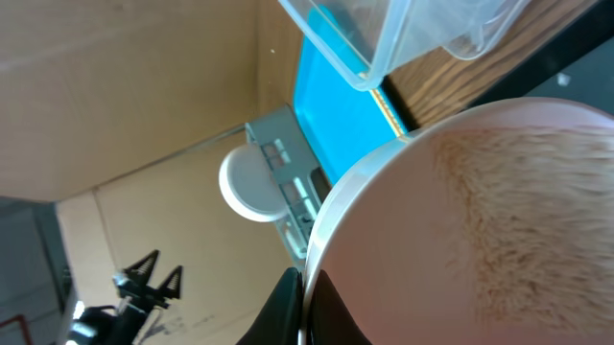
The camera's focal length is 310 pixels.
| the bowl near (480,220) camera range | 12.3 cm |
| sensor-to-spot at pixel (26,306) distance | 229.3 cm |
| the spot at pixel (296,96) observed depth | 59.8 cm |
| the spot at pixel (283,34) camera depth | 59.3 cm |
| estimated depth of the spot at pixel (275,19) | 60.4 cm |
| distance camera to the spot at pixel (110,45) | 56.0 cm |
